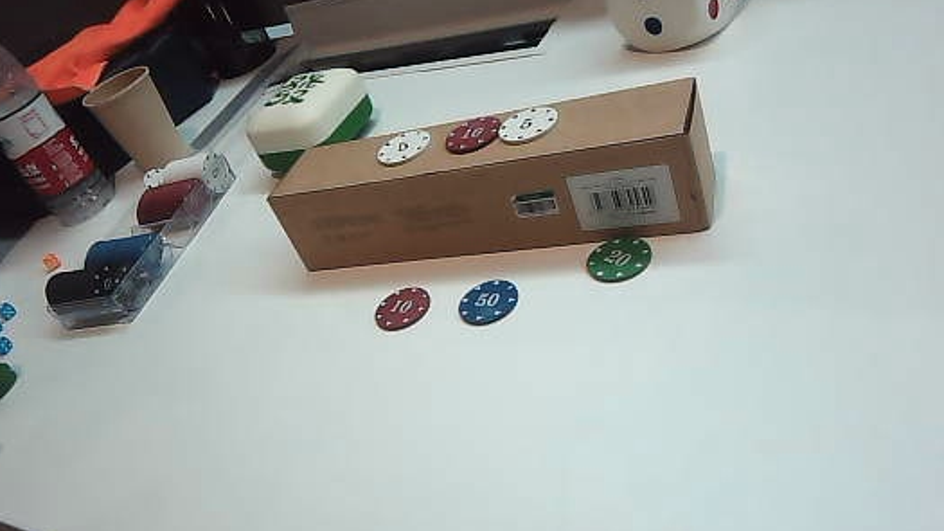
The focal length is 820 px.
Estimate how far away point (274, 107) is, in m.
0.719
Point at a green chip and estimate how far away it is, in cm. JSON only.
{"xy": [617, 260], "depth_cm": 48.4}
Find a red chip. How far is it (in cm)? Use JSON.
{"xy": [473, 134], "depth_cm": 52.7}
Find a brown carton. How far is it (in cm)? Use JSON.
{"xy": [621, 168], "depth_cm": 46.8}
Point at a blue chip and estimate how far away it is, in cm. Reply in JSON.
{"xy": [493, 299], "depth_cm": 50.1}
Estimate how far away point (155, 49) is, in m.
0.930
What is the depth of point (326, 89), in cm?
71.8
